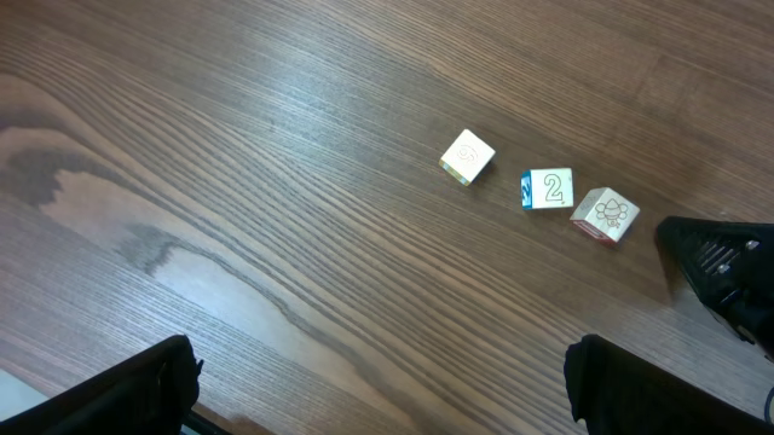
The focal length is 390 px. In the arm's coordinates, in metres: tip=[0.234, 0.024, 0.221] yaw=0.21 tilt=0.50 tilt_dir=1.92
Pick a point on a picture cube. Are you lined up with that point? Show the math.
Picture cube: at (606, 213)
Spot straight below the gripper: (408, 270)
Offset right in the image ≈ 0.146 m
Offset up in the image ≈ 0.047 m
Image right, in the arm's axes = (cos(yaw), sin(yaw)) = (cos(0.21), sin(0.21)) = (0.978, 0.208)
Image up, in the arm's axes = (-sin(yaw), cos(yaw)) = (-0.208, 0.978)
Move = offset right · image right + offset up · image up = 0.146 · (0.978, 0.208) + 0.047 · (-0.208, 0.978) = (0.133, 0.076) m
New position = tip + move = (0.234, 0.024) + (0.133, 0.076) = (0.367, 0.100) m
Length of the move = √(0.133² + 0.076²) = 0.153 m
Lined up (within 0.02 m)? 0.153 ≥ 0.02, so no
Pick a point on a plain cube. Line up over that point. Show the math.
Plain cube: at (468, 155)
Spot straight below the gripper: (408, 270)
Offset right in the image ≈ 0.046 m
Offset up in the image ≈ 0.090 m
Image right, in the arm's axes = (cos(yaw), sin(yaw)) = (cos(0.21), sin(0.21)) = (0.978, 0.208)
Image up, in the arm's axes = (-sin(yaw), cos(yaw)) = (-0.208, 0.978)
Move = offset right · image right + offset up · image up = 0.046 · (0.978, 0.208) + 0.090 · (-0.208, 0.978) = (0.026, 0.098) m
New position = tip + move = (0.234, 0.024) + (0.026, 0.098) = (0.260, 0.122) m
Length of the move = √(0.026² + 0.098²) = 0.101 m
Lined up before the move (within 0.02 m)? 0.101 ≥ 0.02, so no
